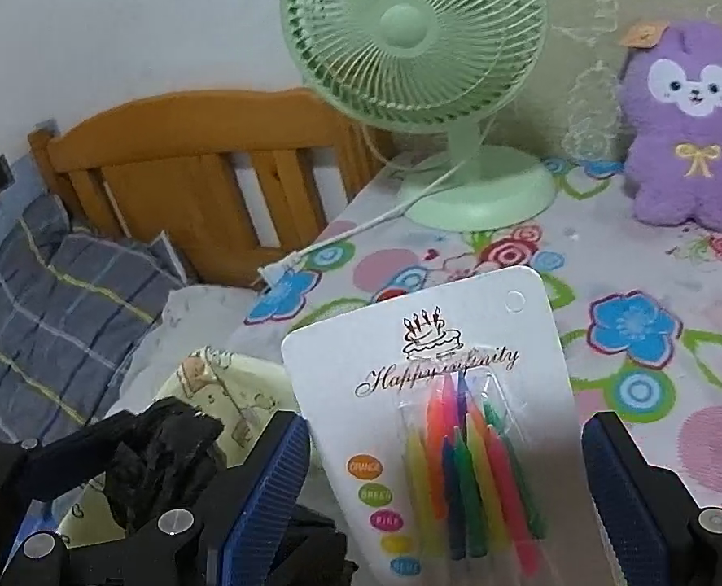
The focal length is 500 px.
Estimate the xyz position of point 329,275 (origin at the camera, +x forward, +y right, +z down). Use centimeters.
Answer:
(46.8, -3.0, -1.6)

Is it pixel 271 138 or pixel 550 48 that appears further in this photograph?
pixel 271 138

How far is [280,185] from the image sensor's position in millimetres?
762

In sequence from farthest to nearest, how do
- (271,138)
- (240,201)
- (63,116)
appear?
1. (63,116)
2. (240,201)
3. (271,138)

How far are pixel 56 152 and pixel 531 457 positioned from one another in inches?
49.21

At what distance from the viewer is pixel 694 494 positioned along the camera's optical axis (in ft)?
0.716

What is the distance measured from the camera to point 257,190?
32.48 inches

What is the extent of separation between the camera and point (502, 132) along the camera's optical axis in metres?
0.581

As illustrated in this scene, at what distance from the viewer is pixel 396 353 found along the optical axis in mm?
119

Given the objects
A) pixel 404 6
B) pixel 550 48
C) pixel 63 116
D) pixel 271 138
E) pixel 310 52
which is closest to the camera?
pixel 404 6

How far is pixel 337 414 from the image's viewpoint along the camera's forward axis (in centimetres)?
12.2

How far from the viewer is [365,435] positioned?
12.1 centimetres

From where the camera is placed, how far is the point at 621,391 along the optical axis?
0.951 ft

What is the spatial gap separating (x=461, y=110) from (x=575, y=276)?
0.168 m

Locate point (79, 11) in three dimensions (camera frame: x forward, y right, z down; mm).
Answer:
(753, -576, -533)

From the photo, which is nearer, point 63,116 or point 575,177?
point 575,177

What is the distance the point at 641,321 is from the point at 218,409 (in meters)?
0.298

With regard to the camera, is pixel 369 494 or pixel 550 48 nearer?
pixel 369 494

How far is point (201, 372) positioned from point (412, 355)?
178 mm

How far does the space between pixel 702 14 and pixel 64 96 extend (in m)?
1.169

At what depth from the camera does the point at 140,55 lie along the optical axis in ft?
2.478

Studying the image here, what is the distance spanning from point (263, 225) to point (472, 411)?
2.600 feet

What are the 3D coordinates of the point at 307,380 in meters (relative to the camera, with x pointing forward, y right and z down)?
(0.121, -0.013, 0.021)
